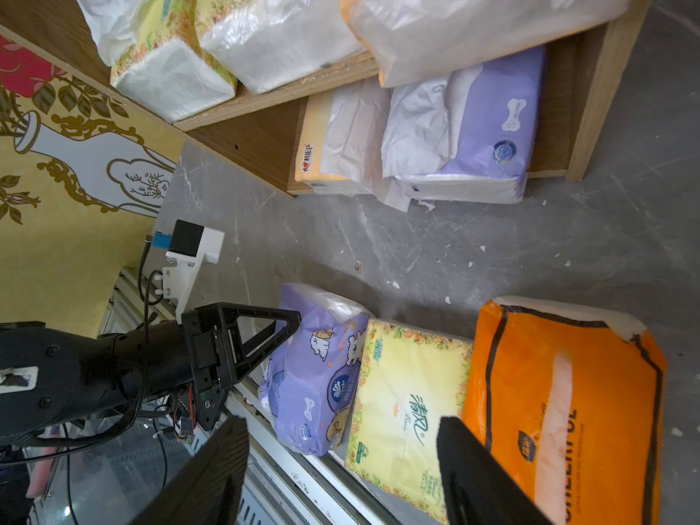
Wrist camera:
Question: From where the camera stands, is the point at (150,85) or the point at (558,22) closer?
Answer: point at (558,22)

Question: Please identify which of the point at (399,218) and the point at (77,29) is nearest the camera.
Answer: point at (77,29)

Question: does the camera sit more than 5 inches from the point at (446,270)
Return a boolean.
Answer: True

